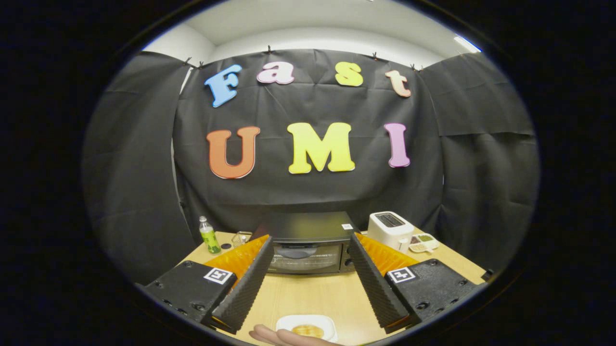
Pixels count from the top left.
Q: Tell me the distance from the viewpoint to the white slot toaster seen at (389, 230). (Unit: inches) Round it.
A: 18 inches
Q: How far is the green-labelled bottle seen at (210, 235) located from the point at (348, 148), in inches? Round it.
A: 33 inches
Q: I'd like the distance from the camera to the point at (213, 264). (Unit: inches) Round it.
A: 3 inches
